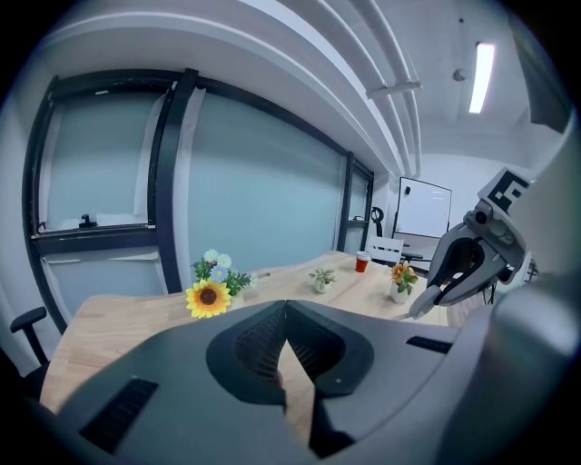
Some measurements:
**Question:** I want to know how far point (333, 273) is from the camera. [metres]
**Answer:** About 0.639 m

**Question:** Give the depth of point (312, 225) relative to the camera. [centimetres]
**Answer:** About 132.1 cm

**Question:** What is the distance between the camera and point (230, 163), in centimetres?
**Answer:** About 74.5 cm

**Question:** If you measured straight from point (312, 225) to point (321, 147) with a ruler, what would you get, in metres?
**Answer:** About 0.801 m

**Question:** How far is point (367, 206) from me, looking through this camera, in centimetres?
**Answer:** About 209.5 cm

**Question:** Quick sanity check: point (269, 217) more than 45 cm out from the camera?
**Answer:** Yep

